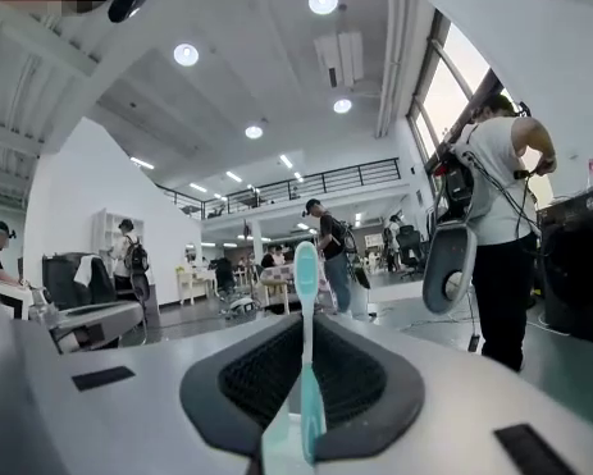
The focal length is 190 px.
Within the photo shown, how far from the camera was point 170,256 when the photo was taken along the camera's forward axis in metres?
4.111

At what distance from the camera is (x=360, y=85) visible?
4461mm

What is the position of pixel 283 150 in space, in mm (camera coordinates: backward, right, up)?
(-6529, -489, 3118)

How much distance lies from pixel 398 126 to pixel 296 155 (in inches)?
141.03

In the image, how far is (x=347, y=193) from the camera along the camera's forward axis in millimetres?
5725

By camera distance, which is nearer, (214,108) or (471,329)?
(471,329)

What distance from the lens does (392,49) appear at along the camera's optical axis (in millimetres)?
2598

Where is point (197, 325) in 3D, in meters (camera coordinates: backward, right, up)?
(-2.558, -1.423, -1.286)

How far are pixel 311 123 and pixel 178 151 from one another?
5603 mm

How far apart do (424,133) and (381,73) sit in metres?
2.218

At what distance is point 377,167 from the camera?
5.752m

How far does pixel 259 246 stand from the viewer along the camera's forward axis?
6532 mm

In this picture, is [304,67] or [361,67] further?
[304,67]

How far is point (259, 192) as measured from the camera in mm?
7156

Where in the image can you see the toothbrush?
[305,383]

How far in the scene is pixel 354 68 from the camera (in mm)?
3568

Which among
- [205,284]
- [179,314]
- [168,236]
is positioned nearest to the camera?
[179,314]

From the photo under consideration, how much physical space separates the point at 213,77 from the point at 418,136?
5966 mm
